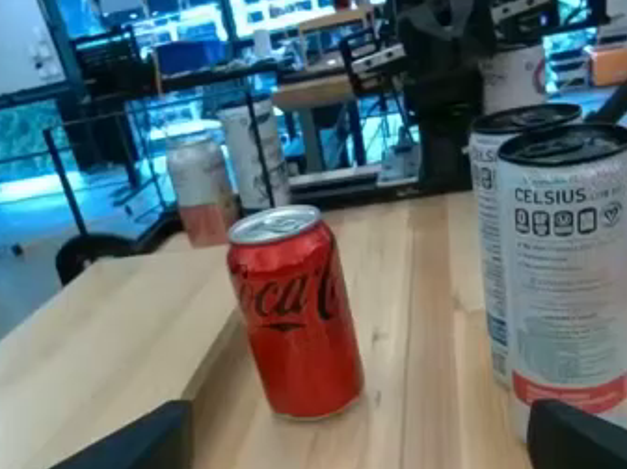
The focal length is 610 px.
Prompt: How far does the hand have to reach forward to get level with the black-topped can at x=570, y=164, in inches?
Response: 5.9 inches

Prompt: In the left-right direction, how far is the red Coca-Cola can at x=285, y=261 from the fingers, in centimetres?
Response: left 2.1 centimetres

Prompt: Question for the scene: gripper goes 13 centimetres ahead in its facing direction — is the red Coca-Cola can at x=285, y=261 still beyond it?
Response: yes

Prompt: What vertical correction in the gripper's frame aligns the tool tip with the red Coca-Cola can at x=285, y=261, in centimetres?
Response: down 2.8 centimetres

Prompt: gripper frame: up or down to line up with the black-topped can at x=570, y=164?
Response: up

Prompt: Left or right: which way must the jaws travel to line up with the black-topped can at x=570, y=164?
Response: right

